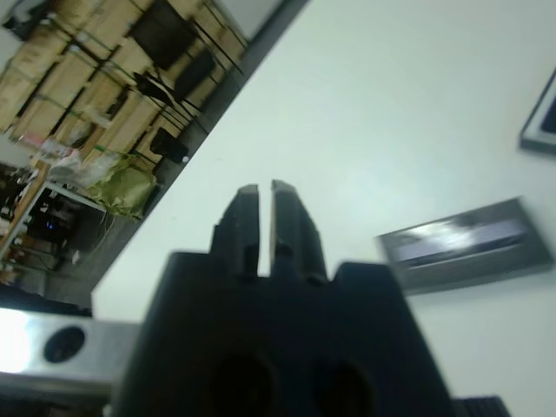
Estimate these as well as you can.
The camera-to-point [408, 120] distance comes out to 31 cm.
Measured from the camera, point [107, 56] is 225 cm away.
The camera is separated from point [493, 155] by 24 cm.
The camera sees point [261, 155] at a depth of 45 cm.
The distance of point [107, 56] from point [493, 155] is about 290 cm.
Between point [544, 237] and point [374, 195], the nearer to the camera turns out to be point [544, 237].
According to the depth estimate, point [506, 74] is 26 cm from the camera.
